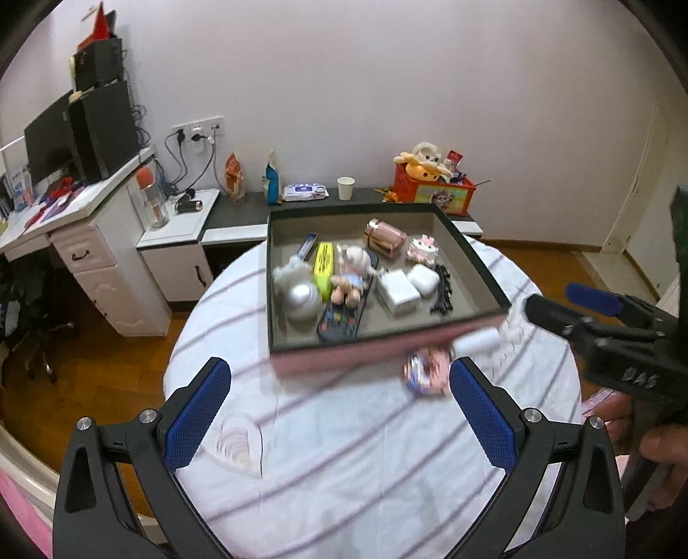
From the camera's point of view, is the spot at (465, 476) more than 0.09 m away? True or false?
true
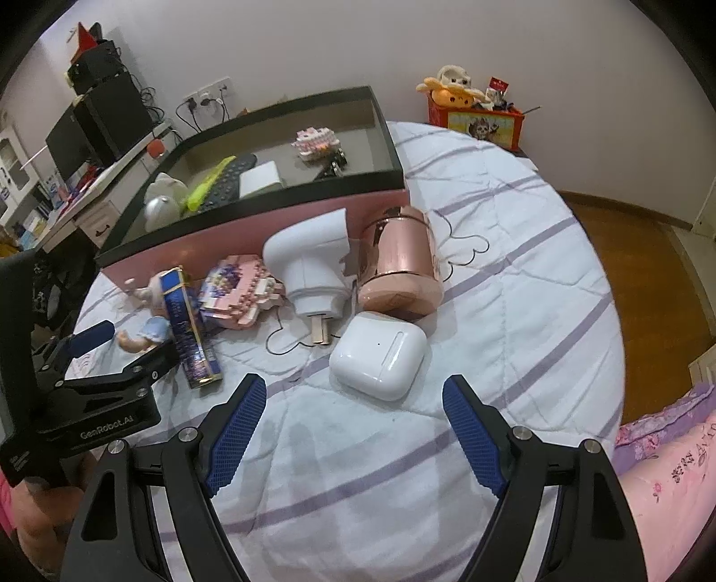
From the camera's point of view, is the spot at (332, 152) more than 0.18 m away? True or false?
true
